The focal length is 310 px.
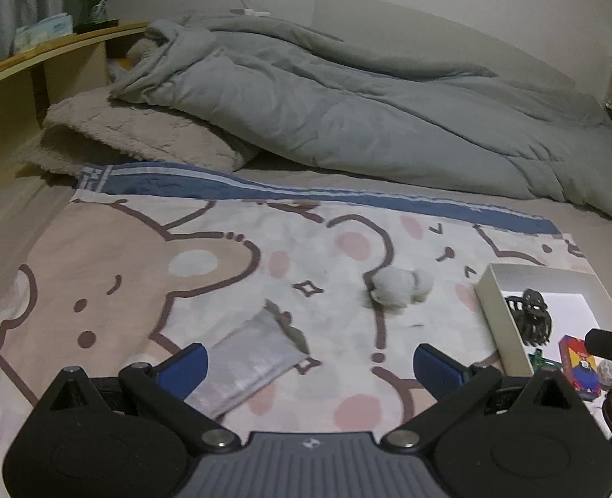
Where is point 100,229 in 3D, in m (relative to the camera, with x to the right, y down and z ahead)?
(-0.305, -0.035, 0.395)

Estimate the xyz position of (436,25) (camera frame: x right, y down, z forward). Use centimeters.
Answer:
(44.3, -79.1, 82.2)

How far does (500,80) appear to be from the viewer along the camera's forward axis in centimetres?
78.9

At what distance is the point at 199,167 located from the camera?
0.498 meters

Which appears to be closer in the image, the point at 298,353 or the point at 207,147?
the point at 298,353

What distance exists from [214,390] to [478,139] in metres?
0.699

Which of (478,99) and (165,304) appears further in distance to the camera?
(478,99)

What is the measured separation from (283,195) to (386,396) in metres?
0.351

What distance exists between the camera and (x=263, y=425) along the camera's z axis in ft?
0.804

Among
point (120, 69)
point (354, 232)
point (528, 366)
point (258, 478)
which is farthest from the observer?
point (120, 69)

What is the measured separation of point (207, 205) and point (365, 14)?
882 millimetres

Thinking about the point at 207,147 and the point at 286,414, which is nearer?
the point at 286,414

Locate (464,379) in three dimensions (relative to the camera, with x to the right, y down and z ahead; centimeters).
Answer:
(5.4, 4.3, 9.0)

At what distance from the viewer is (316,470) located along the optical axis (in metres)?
0.049

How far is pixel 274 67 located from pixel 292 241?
16.32 inches

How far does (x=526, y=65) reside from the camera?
846mm

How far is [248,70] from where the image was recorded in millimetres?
551

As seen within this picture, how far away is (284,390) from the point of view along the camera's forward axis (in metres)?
0.275

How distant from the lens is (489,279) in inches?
13.96

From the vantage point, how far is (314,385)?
281 millimetres

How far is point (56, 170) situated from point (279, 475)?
68.3 cm

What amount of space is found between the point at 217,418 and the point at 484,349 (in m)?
0.306

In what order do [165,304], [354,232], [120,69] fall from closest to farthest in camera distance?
[165,304] → [354,232] → [120,69]
